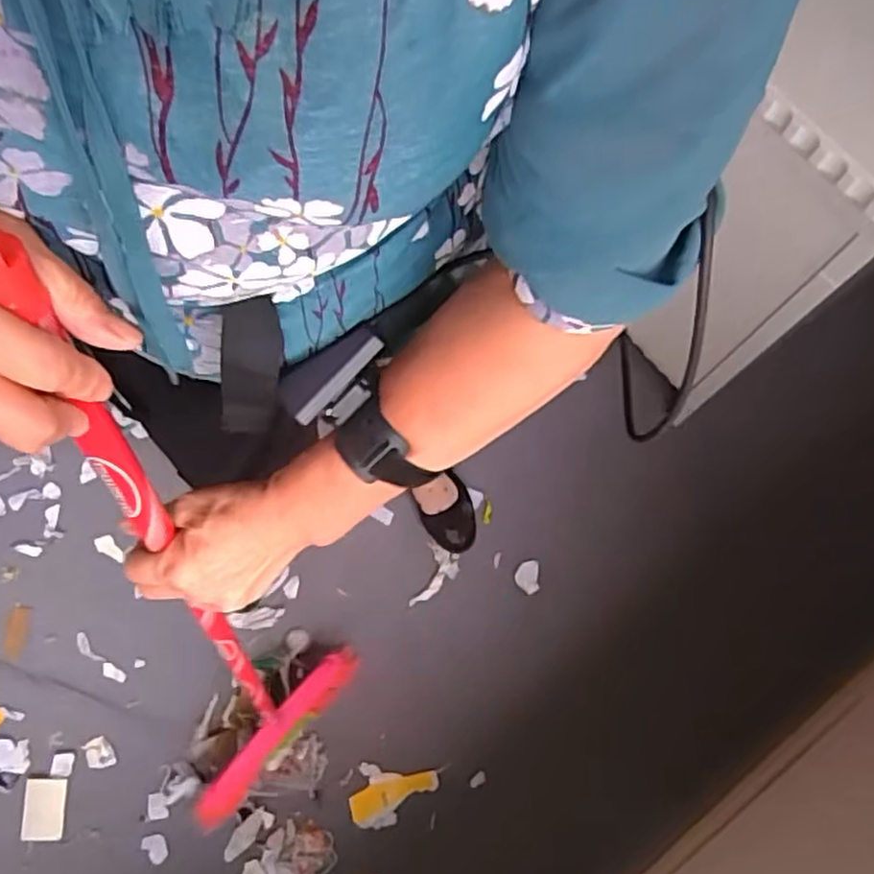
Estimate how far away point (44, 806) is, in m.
1.217
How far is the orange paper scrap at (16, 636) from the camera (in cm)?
127.2
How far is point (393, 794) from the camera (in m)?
1.195
